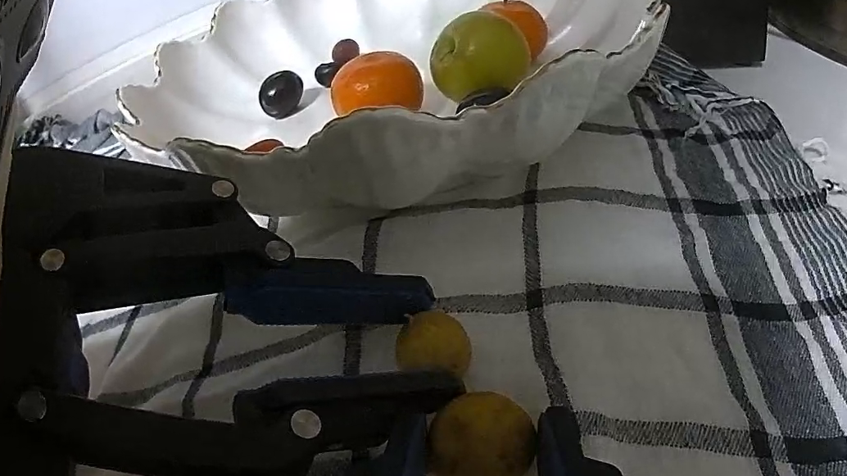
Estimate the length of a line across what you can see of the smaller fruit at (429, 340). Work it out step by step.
Real span: about 2.2 cm
Edges: (396, 336), (471, 346)
Span in the image = sqrt((471 - 396)^2 + (346 - 336)^2) = 76 px
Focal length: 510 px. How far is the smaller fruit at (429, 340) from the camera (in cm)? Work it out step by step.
Distance = focal length * real span / span in the image = 510 * 2.2 / 76 = 14.8 cm
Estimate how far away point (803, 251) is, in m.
0.168
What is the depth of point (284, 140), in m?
0.255
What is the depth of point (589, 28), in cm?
24.7
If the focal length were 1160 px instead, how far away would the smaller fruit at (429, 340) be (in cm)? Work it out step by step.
Distance = focal length * real span / span in the image = 1160 * 2.2 / 76 = 33.6 cm
